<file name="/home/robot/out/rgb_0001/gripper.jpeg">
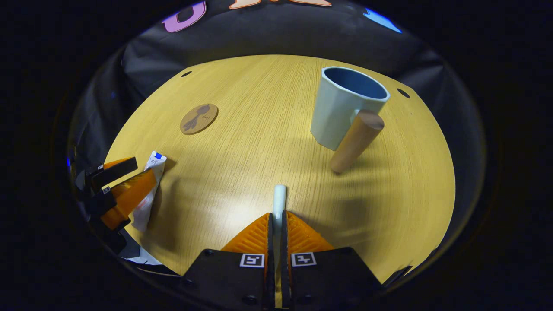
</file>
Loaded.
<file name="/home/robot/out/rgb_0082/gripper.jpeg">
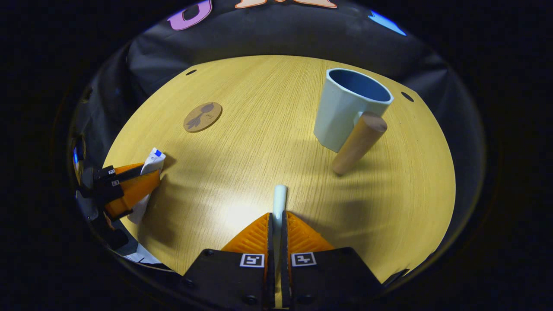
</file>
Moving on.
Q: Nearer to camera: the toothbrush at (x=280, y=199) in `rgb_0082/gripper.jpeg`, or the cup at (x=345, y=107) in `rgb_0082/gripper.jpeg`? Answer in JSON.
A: {"estimate": "cup"}
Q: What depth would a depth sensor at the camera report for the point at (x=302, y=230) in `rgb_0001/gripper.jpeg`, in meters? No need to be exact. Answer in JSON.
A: {"estimate_m": 0.10}
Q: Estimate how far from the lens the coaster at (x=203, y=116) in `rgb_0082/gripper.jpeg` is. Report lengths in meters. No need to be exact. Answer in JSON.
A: {"estimate_m": 0.22}
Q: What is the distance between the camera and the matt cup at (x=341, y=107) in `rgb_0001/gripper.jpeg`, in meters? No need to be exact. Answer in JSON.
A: {"estimate_m": 0.11}
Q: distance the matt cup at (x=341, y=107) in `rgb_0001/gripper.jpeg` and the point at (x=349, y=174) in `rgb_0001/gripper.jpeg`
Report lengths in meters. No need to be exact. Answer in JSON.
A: {"estimate_m": 0.09}
